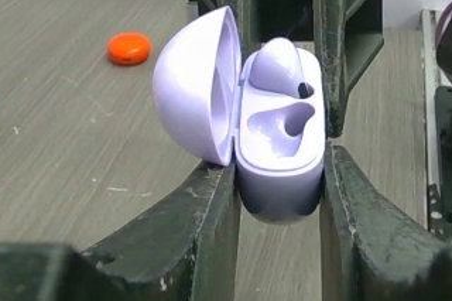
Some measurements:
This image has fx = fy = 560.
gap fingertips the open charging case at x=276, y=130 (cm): 2.1
